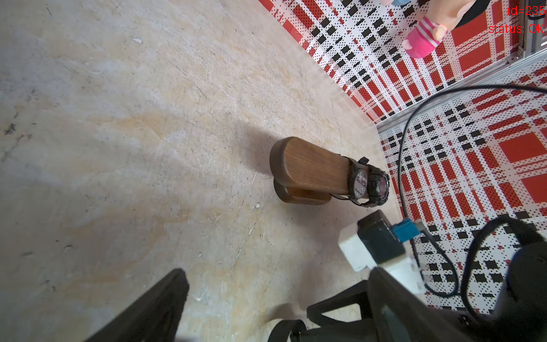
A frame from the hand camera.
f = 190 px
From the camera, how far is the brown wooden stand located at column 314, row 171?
Roughly 21.5 cm.
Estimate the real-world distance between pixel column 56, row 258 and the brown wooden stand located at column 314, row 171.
Looks like 21.2 cm.
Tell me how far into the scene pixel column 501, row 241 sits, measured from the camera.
About 54.1 cm from the camera.
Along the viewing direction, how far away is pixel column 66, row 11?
17.2 cm from the camera.
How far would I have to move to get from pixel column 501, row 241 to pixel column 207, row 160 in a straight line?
Close to 80.9 cm.
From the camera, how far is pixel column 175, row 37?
The camera is 24.6 cm from pixel column 175, row 37.
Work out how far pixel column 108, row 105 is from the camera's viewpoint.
17.1 cm.
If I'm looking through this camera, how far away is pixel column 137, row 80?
About 19.5 cm from the camera.
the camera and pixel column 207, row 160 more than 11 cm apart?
Yes.
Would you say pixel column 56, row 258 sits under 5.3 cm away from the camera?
No.
